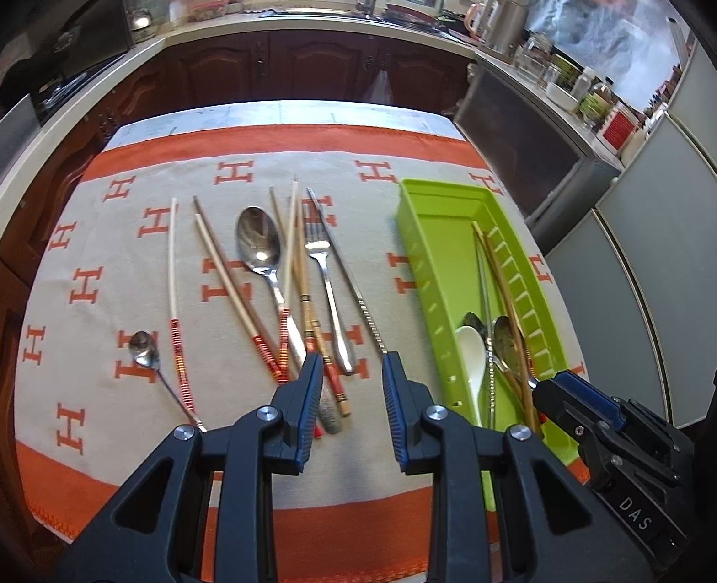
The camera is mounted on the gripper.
distance camera to point <381, 240> = 277mm
nearest to cam (point <350, 481>|point <546, 207>) = point <350, 481>
point <248, 173> vs point <392, 325> depth delta = 57mm
point <368, 374> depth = 213mm
depth of point <378, 403> = 202mm
point <381, 240> to point <378, 403> straight line = 155mm
